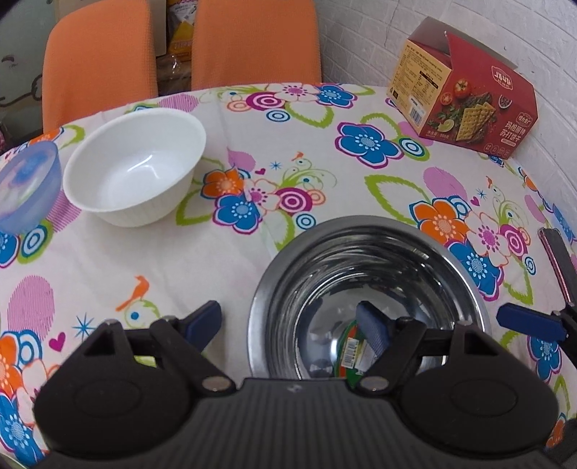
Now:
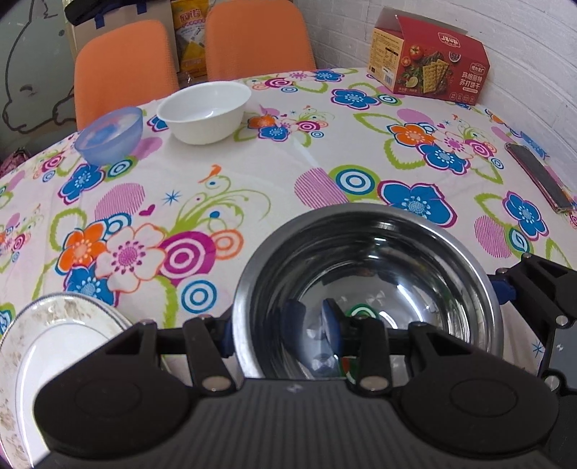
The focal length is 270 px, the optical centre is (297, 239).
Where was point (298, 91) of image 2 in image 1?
[291, 120]
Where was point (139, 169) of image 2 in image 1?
[52, 251]
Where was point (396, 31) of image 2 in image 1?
[438, 51]
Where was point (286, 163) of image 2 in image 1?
[247, 289]
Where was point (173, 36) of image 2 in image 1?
[162, 15]
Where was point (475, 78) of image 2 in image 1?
[518, 130]
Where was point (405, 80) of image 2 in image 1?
[438, 123]
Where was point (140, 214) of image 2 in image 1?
[49, 343]
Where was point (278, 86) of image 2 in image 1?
[264, 107]
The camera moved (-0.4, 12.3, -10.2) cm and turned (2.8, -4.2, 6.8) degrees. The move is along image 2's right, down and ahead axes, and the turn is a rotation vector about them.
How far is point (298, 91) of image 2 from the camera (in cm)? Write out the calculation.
Same point in image 1: (291, 120)
Lens distortion: too large to triangulate
Depth by eye: about 39.2 cm
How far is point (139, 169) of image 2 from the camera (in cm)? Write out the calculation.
Same point in image 1: (52, 251)
Lens distortion: too large to triangulate
Depth by eye: about 26.5 cm
